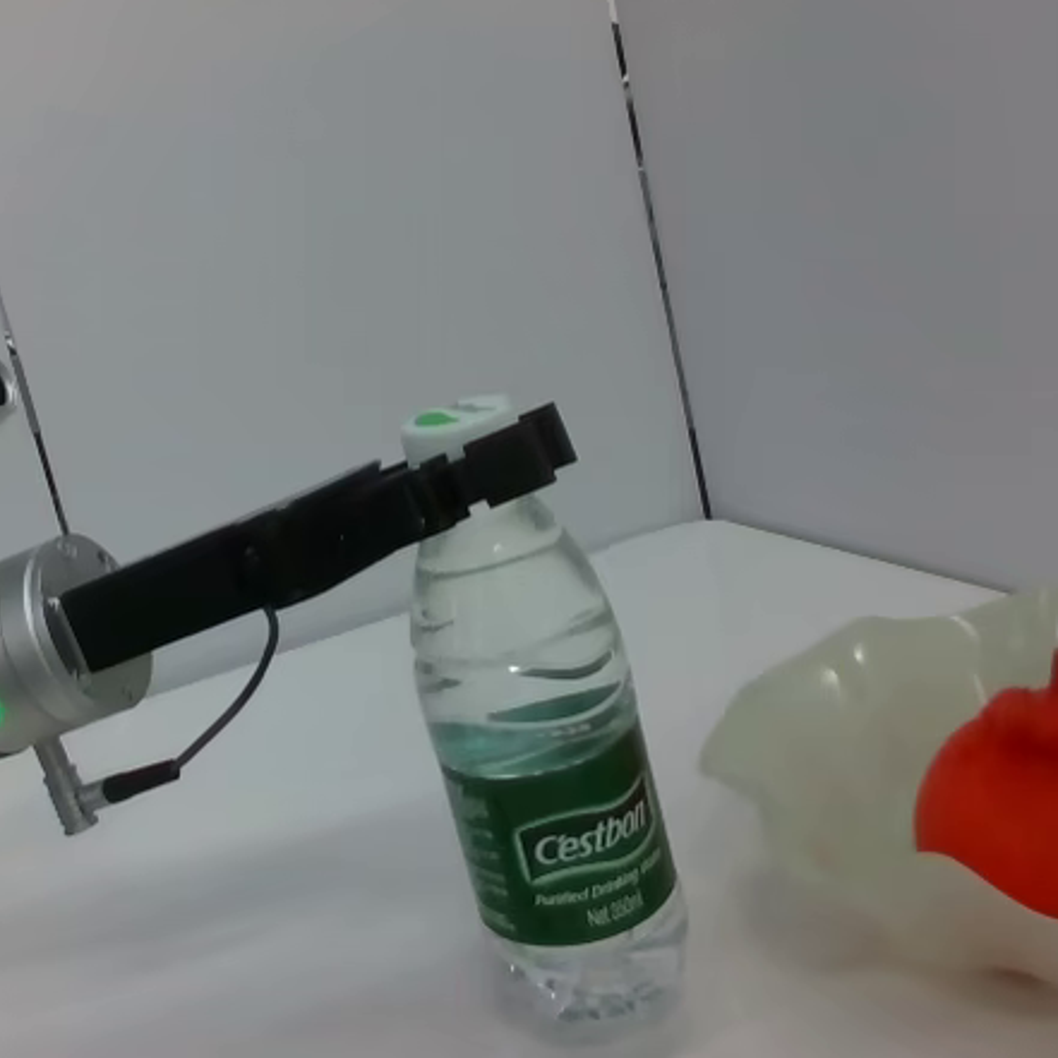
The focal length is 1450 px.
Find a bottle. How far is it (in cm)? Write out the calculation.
Position in the image: (524, 684)
Opposite edges: (450, 800), (644, 746)
Apparent span = sqrt((644 - 450)^2 + (800 - 746)^2) = 201 px
True span: about 5.8 cm
Distance from the camera = focal length * true span / apparent span = 1450 * 5.8 / 201 = 41.8 cm
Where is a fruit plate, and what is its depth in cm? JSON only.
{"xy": [833, 735], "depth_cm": 52.1}
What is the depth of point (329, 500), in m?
0.402
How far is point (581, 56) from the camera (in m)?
0.871
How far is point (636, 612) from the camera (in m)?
0.797
